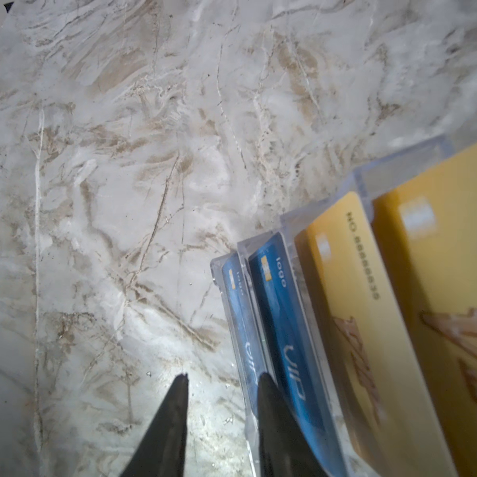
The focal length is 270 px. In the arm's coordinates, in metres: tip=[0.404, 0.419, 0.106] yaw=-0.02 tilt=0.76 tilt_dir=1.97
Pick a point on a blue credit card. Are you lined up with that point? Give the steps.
Blue credit card: pixel (282, 346)
Going straight down, the gripper lands at: (268, 349)
Error right in the image ~ 0.018 m
Error up in the image ~ 0.009 m
Image right, in the arm's axes = (cos(yaw), sin(yaw)) = (cos(-0.02), sin(-0.02)) = (1.000, -0.020)
Image up, in the arm's axes = (-sin(yaw), cos(yaw)) = (0.020, 1.000)
Move = error right * image right + error up * image up = 0.018 * (1.000, -0.020) + 0.009 * (0.020, 1.000) = (0.018, 0.009) m
Target = tip + move = (0.404, 0.419) + (0.018, 0.009) = (0.422, 0.428) m
Length of the move = sqrt(0.018**2 + 0.009**2) = 0.02012 m
Lined up (within 0.02 m)? 0.02012 >= 0.02, so no
